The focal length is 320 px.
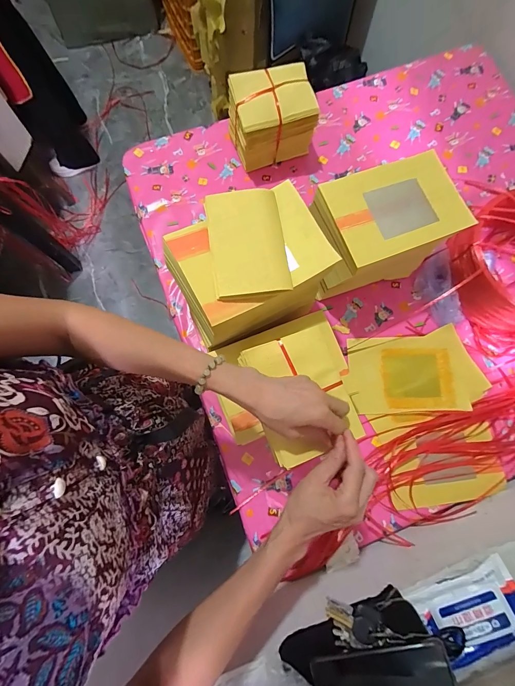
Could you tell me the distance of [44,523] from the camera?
0.658 feet

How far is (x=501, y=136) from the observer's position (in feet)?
2.526

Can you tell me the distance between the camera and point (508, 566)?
462 millimetres

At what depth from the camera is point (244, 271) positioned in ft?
1.564

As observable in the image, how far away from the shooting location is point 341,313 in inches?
27.01

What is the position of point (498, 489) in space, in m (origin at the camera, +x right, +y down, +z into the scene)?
(0.463, 0.282, 0.612)

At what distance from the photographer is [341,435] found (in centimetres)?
37.6

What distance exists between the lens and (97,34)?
1.688m

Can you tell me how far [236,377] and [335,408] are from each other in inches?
5.02

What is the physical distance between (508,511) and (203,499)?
0.529 meters

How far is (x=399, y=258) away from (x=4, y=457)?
665 millimetres

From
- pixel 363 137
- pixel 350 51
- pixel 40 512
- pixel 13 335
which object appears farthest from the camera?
pixel 350 51

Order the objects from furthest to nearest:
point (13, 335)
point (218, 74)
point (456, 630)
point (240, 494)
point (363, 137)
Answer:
point (218, 74) → point (363, 137) → point (240, 494) → point (456, 630) → point (13, 335)

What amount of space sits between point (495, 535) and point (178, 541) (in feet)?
1.608

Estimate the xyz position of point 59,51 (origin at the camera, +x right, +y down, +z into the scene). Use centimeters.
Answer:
(-101.9, -150.3, 163.4)

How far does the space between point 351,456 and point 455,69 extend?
1.010 m

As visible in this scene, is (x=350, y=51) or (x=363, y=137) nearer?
(x=363, y=137)

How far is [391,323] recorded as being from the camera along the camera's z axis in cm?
68.1

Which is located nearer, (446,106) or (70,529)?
(70,529)

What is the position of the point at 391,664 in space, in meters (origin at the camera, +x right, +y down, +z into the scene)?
(0.197, 0.472, 0.467)

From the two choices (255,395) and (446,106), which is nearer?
(255,395)

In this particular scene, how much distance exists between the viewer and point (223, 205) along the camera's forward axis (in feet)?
1.627

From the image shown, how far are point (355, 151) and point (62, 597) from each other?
2.988ft
